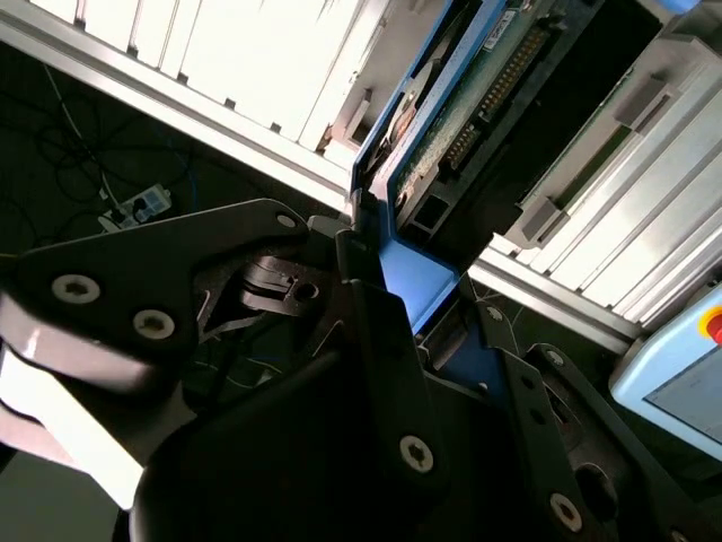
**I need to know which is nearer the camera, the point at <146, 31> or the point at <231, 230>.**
The point at <231, 230> is the nearer one.

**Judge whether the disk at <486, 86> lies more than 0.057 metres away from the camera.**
yes

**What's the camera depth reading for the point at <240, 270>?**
Around 0.105 metres.

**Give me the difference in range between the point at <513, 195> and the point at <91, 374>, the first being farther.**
My estimate is 0.052 metres.

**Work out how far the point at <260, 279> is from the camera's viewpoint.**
Around 0.106 metres.

